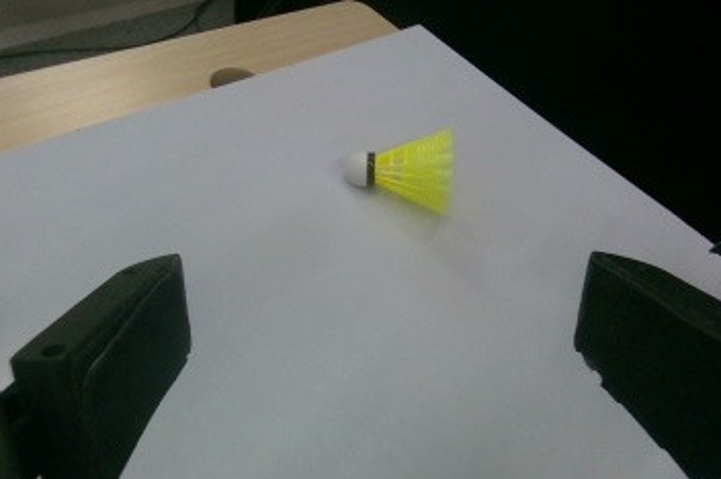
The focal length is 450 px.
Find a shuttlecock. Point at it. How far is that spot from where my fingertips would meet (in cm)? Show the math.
Where the fingertips would meet: pixel (376, 275), depth: about 11.4 cm
Shuttlecock: pixel (408, 168), depth: about 33.2 cm
Forward = object depth - fingertip depth = 33.2 - 11.4 = 21.8 cm
Right of the fingertips: about 4.2 cm
Down from the fingertips: about -6.5 cm
Straight-line distance = sqrt(forward^2 + right^2 + down^2) = sqrt(21.8^2 + 4.2^2 + (-6.5)^2) = 23.1 cm
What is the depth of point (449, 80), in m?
0.478
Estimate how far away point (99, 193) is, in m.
0.296
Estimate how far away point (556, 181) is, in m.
0.422
